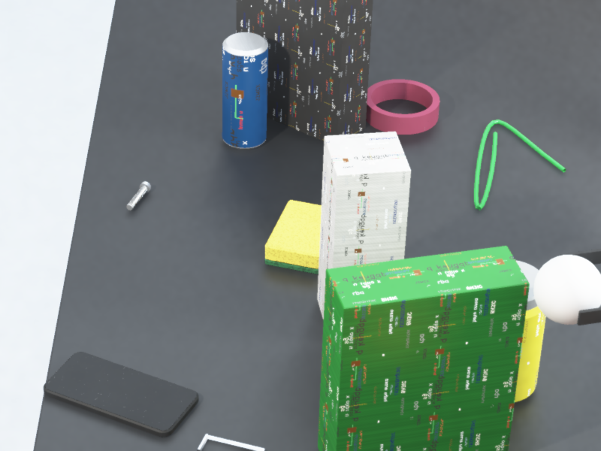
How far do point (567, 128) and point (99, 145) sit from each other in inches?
22.52

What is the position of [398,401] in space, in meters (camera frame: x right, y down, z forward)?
(0.088, 0.158, 1.573)

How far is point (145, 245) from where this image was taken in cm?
192.4

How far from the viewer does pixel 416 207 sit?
200.1cm

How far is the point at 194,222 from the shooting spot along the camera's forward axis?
196.4 centimetres

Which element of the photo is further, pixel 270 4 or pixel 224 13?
pixel 224 13

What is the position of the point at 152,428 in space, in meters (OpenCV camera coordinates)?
(-0.140, 0.193, 1.666)

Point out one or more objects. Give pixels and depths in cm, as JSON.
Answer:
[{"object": "box", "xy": [422, 352], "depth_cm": 154.8}]

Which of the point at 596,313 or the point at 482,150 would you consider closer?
the point at 596,313

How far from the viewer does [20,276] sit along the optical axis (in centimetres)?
314.2

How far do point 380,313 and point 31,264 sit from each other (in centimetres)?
175.4

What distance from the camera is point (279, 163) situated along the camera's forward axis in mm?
2068

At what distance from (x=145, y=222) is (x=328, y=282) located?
0.47 meters

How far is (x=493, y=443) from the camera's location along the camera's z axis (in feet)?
5.36

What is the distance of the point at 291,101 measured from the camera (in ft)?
6.93

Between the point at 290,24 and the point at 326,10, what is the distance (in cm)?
6.2

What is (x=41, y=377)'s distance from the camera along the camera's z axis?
291.3 cm

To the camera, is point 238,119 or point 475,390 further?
point 238,119
